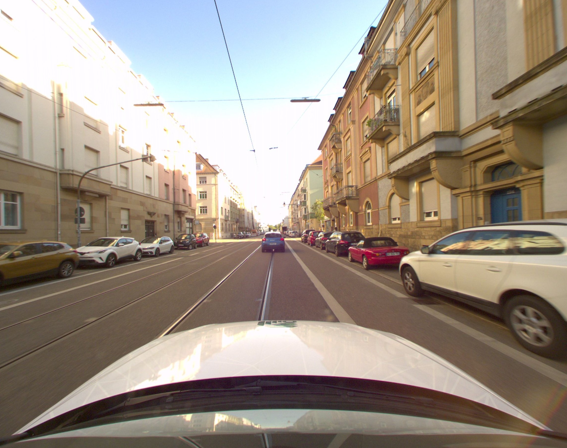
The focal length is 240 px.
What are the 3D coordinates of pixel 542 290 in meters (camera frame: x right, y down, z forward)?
(3.09, 0.79, 2.98)

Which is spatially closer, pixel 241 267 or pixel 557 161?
pixel 557 161

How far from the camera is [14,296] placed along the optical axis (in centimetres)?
622

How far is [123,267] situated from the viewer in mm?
11526

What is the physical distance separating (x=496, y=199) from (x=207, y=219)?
49.2 metres

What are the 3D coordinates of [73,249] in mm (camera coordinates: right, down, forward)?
(-8947, 1073, 9746)

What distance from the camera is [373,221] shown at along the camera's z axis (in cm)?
1921

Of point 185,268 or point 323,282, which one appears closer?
point 323,282

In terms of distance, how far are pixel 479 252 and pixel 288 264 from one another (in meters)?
7.52

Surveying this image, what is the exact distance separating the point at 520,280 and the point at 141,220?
24641mm

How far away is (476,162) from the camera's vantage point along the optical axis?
9.34 m

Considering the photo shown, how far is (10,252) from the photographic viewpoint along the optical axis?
7.34m

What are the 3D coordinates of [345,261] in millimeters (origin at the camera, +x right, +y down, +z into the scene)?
(3086, 1878, 12179)

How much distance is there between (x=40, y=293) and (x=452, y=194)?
14646mm

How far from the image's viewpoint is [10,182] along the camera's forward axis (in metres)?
10.9

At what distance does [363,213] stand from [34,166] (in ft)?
71.3

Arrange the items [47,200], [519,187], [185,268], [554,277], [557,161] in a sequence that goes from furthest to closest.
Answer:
1. [47,200]
2. [185,268]
3. [519,187]
4. [557,161]
5. [554,277]

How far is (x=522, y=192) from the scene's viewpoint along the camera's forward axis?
7702mm

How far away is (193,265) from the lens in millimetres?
11203

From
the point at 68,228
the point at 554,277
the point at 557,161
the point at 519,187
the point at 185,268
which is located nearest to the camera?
the point at 554,277

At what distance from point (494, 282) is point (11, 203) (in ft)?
60.5

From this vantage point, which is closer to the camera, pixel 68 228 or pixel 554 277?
pixel 554 277

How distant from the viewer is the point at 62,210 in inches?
534
